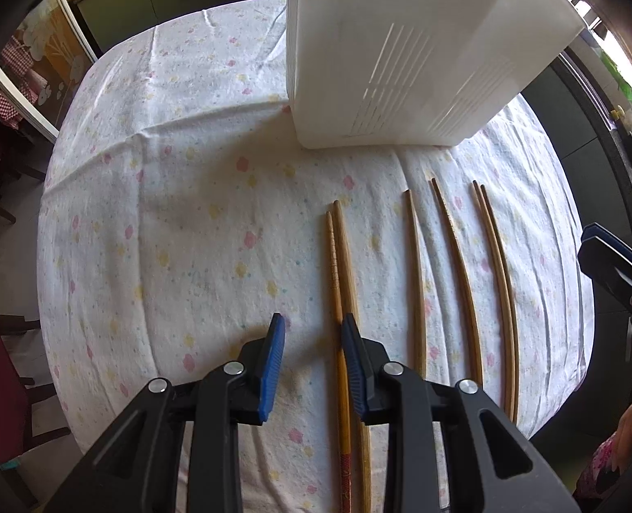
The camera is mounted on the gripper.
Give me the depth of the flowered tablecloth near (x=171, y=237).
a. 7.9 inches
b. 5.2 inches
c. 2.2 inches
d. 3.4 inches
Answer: b. 5.2 inches
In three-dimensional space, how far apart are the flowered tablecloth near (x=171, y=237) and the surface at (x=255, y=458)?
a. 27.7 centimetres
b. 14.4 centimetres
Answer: b. 14.4 centimetres
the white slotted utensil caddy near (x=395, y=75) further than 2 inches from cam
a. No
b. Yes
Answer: b. Yes
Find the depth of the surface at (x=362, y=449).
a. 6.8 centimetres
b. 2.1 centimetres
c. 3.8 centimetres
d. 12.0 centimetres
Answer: d. 12.0 centimetres
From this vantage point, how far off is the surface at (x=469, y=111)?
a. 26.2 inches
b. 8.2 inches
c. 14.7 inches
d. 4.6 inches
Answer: d. 4.6 inches
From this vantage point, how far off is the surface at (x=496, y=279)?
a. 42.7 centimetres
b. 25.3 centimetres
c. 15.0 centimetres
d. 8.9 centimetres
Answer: c. 15.0 centimetres
